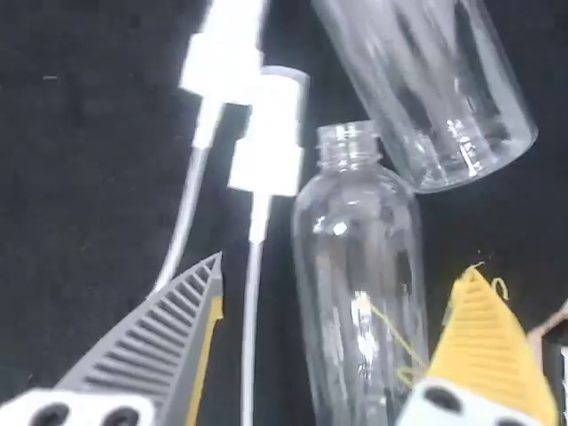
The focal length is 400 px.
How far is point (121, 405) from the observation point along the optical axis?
72 millimetres

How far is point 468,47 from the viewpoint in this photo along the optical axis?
0.125m

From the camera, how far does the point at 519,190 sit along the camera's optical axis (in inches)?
6.36

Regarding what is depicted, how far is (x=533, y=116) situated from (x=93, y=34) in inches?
6.90

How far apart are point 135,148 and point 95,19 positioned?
0.166ft

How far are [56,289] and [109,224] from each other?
0.037m

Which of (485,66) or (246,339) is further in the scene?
(246,339)

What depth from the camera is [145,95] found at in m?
0.159

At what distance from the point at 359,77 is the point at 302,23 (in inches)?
1.39

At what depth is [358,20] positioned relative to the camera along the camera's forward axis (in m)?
0.129

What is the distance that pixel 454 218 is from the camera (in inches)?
6.43

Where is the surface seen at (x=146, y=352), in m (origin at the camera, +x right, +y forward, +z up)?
(-0.028, 0.089, -0.032)

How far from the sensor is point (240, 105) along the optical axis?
0.156 metres

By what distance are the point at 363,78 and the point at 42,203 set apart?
13.4cm

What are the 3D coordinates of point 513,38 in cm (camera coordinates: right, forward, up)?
(9.2, 15.4, 6.5)

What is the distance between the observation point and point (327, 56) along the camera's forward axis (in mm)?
156

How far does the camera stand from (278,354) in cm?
17.3

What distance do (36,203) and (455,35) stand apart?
165 mm

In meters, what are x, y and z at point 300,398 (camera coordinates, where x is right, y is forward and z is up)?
(0.012, 0.176, -0.082)
